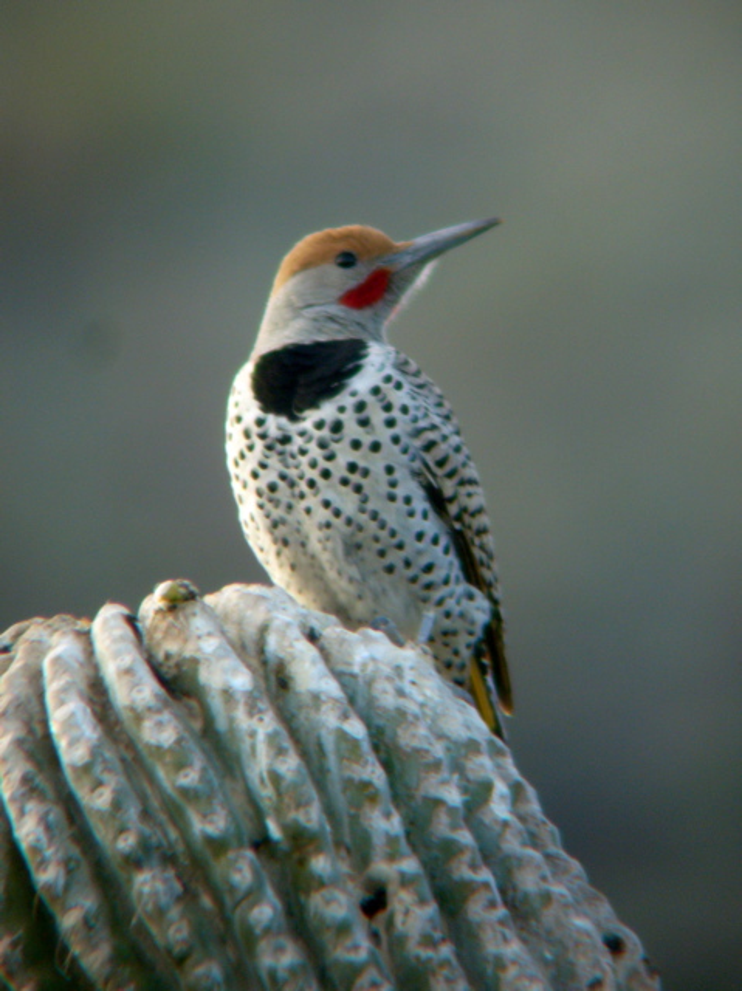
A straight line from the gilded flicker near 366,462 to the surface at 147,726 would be 17 cm long.
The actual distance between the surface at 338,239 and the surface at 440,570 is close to 11 cm.
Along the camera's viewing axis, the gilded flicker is 44 cm out.
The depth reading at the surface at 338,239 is 48 cm.
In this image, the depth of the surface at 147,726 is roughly 28 cm.
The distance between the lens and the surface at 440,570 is 45 cm.
